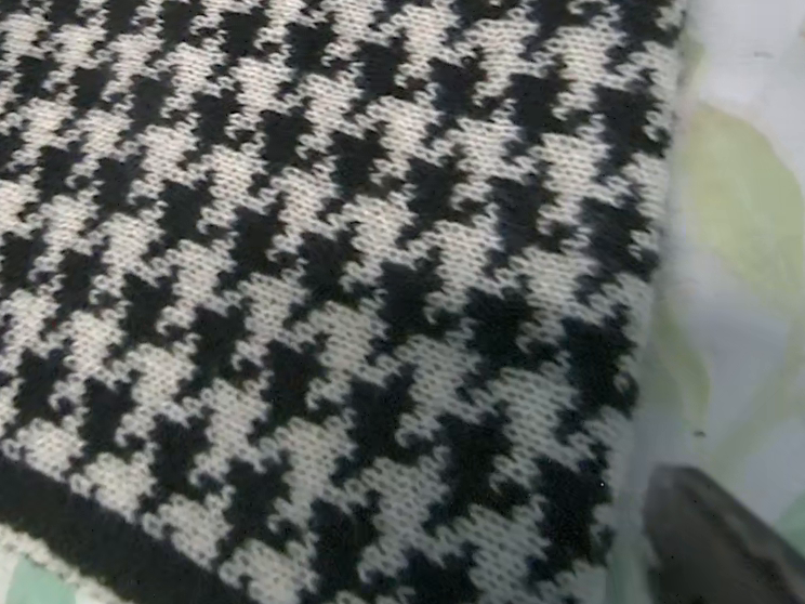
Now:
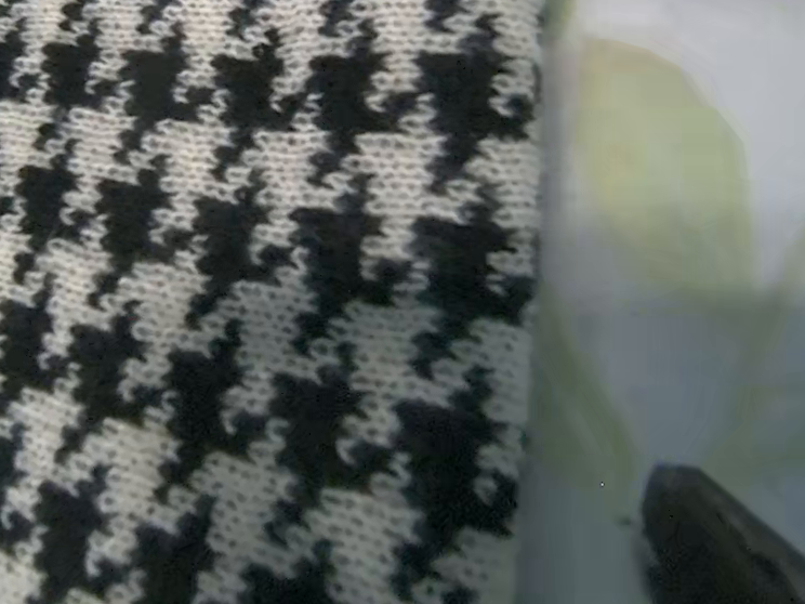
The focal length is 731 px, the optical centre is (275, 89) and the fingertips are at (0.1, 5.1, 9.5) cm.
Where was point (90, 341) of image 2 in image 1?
[317, 244]
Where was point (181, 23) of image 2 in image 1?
[405, 28]
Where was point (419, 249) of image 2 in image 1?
[584, 218]
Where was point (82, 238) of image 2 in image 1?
[314, 170]
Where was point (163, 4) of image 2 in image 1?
[392, 12]
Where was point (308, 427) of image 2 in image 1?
[493, 327]
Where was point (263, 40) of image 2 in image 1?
[470, 54]
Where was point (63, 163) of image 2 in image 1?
[300, 113]
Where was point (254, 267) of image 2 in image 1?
[455, 212]
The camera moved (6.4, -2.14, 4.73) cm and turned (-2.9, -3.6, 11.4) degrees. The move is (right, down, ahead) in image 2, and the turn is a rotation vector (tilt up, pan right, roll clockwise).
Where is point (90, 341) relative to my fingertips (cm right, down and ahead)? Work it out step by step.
Match in image 1: (317, 244)
Lens distortion: small
Without the rotation = (317, 244) rotated by (2.9, 3.6, -11.4) degrees = (389, 191)
Parallax in x = 389 - 90 = 299 px
Pixels from centre = 389 - 275 = 114 px
Depth = (focal length × move right - pixels from centre × move ahead) / parallax = (731 × 6.4 - 114 × 4.73) / 299 = (4678.4 - 539.22) / 299 = 4139.18 / 299 = 13.8 cm
Right of the camera ≈ -3.5 cm
Down from the camera ≈ 4.4 cm
Offset = (right, down, depth) - fingertips = (-3.5, 4.4, 13.8) - (0.1, 5.1, 9.5) = (-3.6, -0.7, 4.3) cm
Between the fingers? no
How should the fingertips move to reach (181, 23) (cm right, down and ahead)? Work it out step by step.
Match in image 1: (405, 28)
Lens distortion: small
Without the rotation = (405, 28) rotated by (2.9, 3.6, -11.4) degrees = (435, -40)
Parallax in x = 435 - 181 = 254 px
Pixels from centre = 435 - 275 = 160 px
Depth = (focal length × move right - pixels from centre × move ahead) / parallax = (731 × 6.4 - 160 × 4.73) / 254 = (4678.4 - 756.8) / 254 = 3921.6 / 254 = 15.4 cm
Right of the camera = (x - centre x) × depth / focal length = (181 - 275) × 15.4 / 731 = -2.0 cm
Down from the camera = (y - centre y) × depth / focal length = (23 - 89) × 15.4 / 731 = -1.4 cm
Offset = (right, down, depth) - fingertips = (-2.0, -1.4, 15.4) - (0.1, 5.1, 9.5) = (-2.1, -6.5, 5.9) cm
Between the fingers? no
